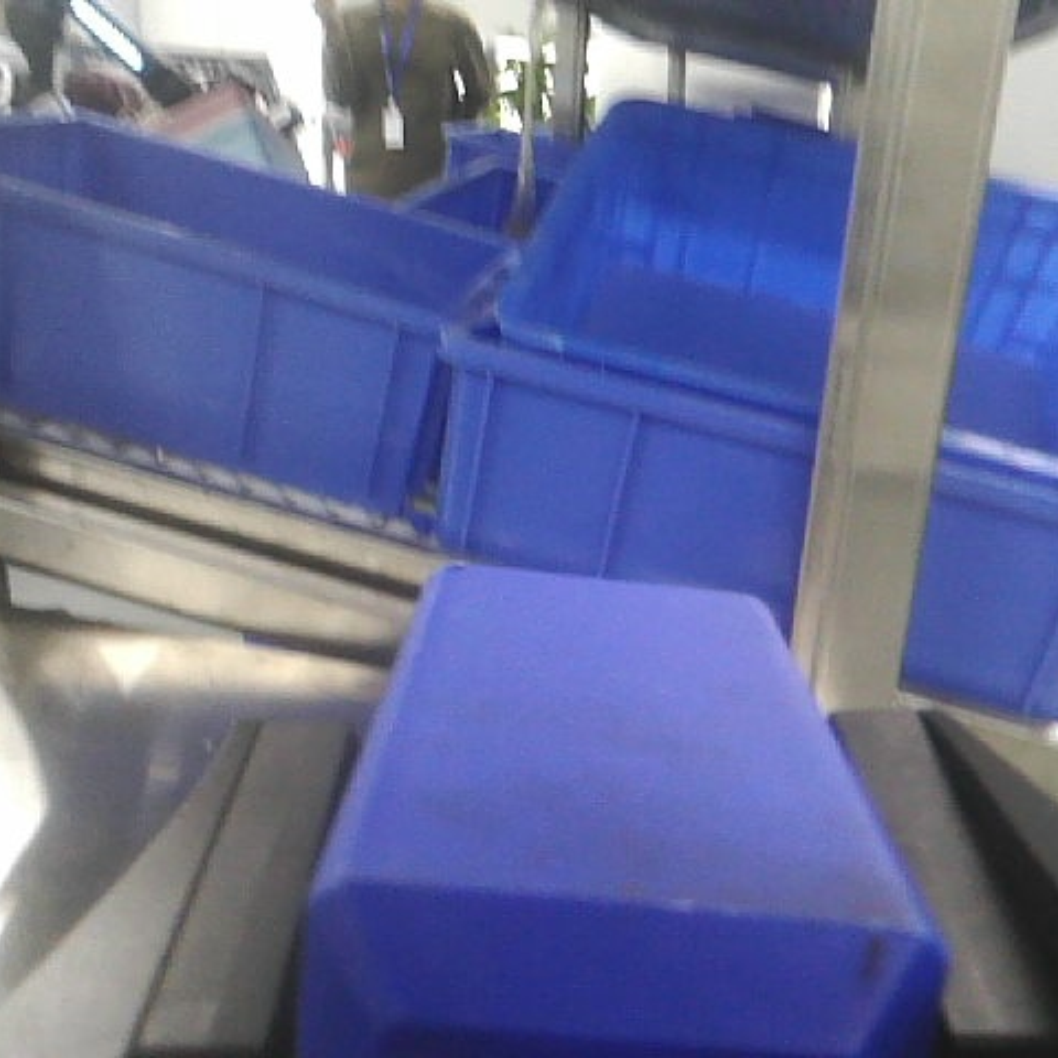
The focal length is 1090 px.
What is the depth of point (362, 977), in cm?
7.2
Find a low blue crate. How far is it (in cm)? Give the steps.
Pixel: (607, 847)
Opposite edges: (340, 813), (873, 813)
Size in pixels = 873 - 340 = 533 px
True size ≈ 4.0 cm
Depth = focal length * true size / size in pixels = 1090 * 4.0 / 533 = 8.2 cm
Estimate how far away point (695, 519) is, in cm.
71.1
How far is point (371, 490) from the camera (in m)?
0.821
